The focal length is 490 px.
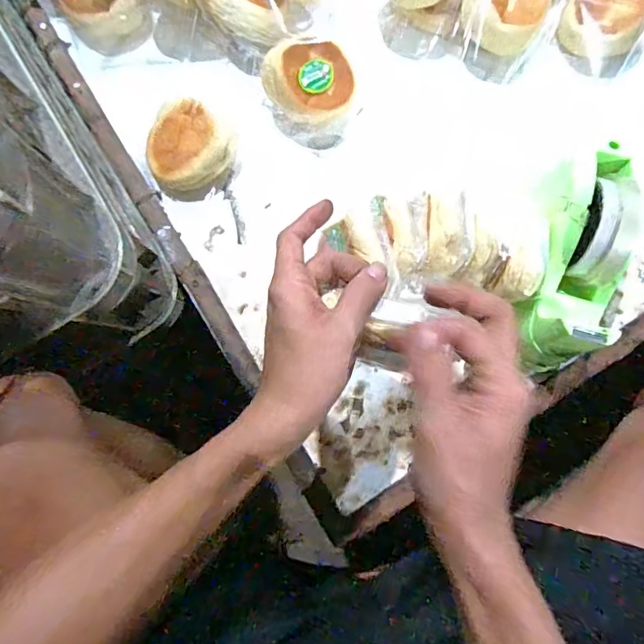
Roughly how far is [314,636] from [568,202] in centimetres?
40.4

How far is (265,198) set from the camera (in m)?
0.495

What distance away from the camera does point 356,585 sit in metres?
0.436

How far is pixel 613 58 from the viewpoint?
495 mm

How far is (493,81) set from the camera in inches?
20.06

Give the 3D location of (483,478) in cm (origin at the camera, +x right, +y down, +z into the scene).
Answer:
(8.4, 8.0, 26.5)

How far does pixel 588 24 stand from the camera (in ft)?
1.595

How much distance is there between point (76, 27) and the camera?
19.33 inches

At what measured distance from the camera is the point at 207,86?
1.676 ft

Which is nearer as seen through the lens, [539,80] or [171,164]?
[171,164]

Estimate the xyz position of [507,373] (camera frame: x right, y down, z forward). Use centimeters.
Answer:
(10.1, 2.6, 26.9)

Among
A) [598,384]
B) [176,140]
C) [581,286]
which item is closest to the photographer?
[581,286]

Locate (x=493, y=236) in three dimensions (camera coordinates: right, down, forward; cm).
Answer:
(14.7, -7.5, 41.2)

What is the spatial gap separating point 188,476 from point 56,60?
472 mm

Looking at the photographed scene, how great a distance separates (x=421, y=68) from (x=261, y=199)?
0.784 ft

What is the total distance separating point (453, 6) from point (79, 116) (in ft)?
1.356

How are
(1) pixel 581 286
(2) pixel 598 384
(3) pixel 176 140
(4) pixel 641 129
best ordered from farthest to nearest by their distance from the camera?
(2) pixel 598 384
(4) pixel 641 129
(3) pixel 176 140
(1) pixel 581 286

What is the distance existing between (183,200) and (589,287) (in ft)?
1.276

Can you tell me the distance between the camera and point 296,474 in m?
0.474

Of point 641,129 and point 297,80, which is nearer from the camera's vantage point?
point 297,80

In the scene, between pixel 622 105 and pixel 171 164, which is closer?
pixel 171 164

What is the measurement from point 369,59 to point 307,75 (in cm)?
10.5

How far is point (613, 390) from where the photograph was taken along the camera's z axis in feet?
1.920
